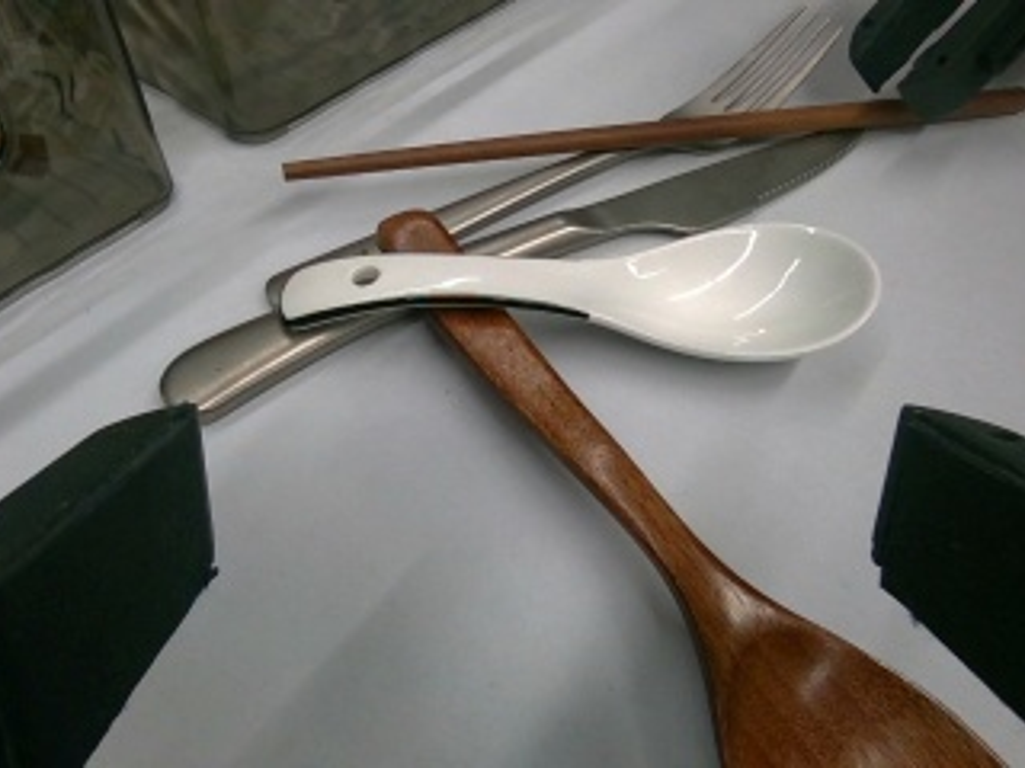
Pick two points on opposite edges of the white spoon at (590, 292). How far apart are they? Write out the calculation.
Physical span ≈ 13.2 cm
Edge pixels: (283, 292), (879, 292)
Apparent span = 879 - 283 = 596 px
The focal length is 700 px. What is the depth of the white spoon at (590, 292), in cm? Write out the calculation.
Distance from the camera = focal length · physical span / apparent span = 700 · 13.2 / 596 = 15.5 cm
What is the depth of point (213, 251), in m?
0.18
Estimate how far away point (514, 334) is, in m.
0.15
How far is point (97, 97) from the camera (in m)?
0.16
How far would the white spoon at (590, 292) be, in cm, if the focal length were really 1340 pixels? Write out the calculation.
Distance from the camera = focal length · physical span / apparent span = 1340 · 13.2 / 596 = 29.7 cm
